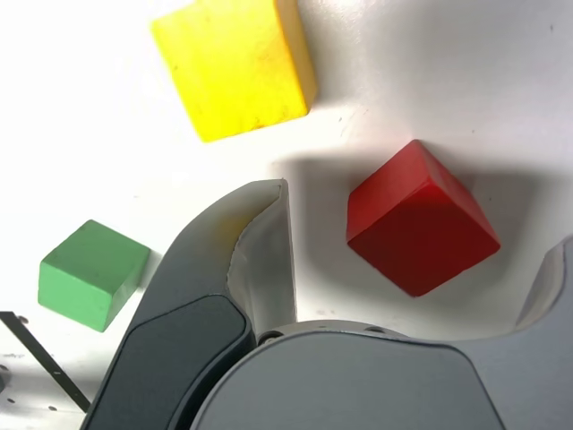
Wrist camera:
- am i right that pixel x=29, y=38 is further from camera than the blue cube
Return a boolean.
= not found
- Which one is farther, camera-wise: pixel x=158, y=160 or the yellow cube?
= pixel x=158, y=160
